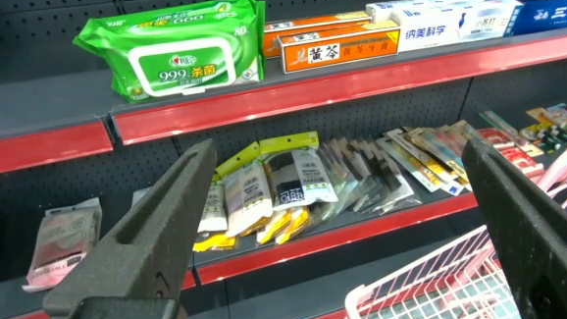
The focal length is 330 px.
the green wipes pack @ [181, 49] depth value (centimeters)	37.5
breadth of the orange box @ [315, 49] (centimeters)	4.8
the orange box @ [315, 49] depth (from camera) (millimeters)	460
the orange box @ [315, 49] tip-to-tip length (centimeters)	17.6
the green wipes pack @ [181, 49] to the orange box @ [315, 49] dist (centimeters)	17.8
